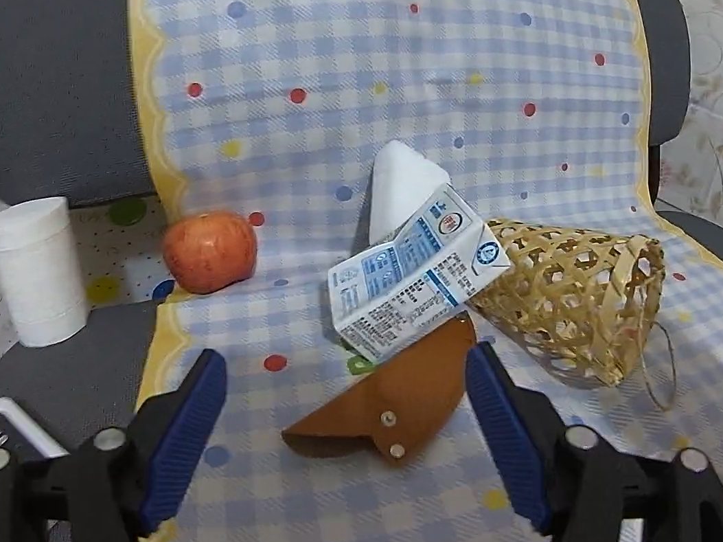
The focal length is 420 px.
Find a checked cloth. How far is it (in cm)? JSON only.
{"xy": [347, 62], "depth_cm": 32.7}
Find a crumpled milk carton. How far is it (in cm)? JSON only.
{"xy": [408, 275], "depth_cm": 24.0}
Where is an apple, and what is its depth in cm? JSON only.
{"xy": [209, 251], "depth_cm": 32.7}
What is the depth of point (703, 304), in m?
0.293
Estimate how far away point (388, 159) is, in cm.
35.8
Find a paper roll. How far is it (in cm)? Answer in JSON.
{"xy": [38, 271], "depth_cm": 25.6}
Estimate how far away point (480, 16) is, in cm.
35.6
